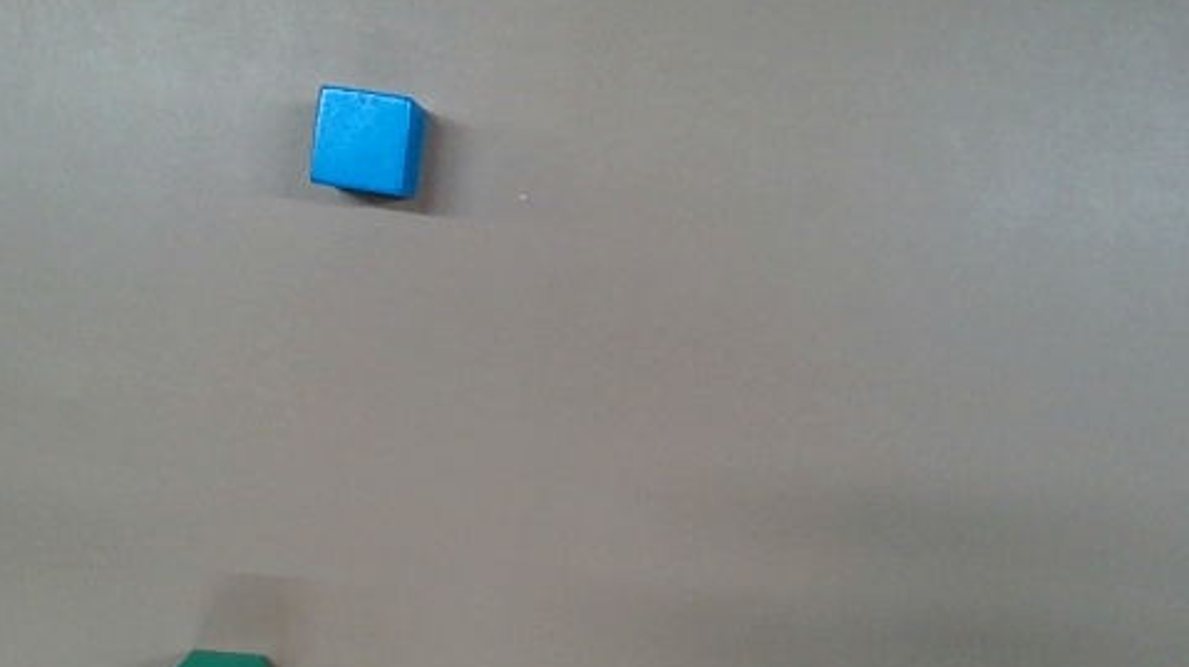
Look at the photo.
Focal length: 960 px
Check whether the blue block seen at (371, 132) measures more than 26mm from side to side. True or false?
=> True.
